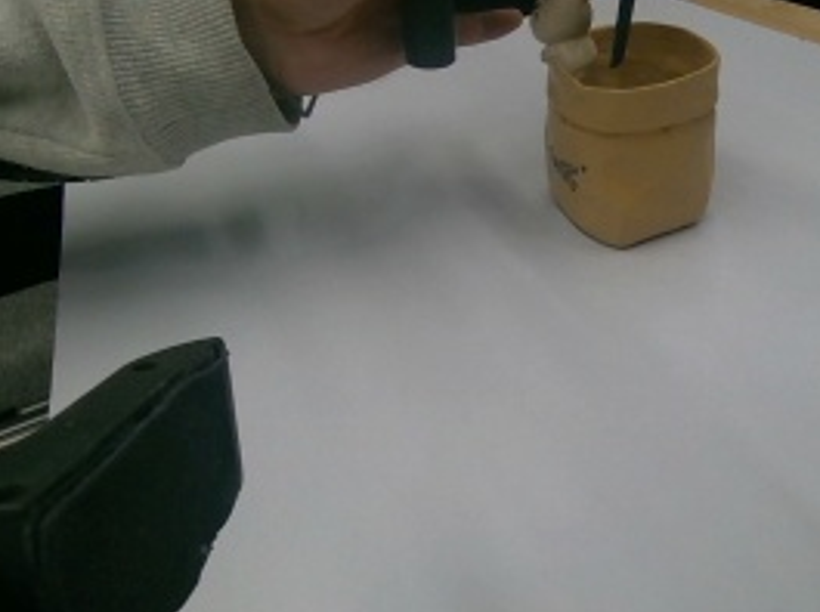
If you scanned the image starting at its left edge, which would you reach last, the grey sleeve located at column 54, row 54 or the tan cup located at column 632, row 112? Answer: The tan cup.
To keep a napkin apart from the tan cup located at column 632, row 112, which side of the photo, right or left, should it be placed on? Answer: Left.
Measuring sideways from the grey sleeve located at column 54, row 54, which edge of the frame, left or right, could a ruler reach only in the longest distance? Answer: Right.
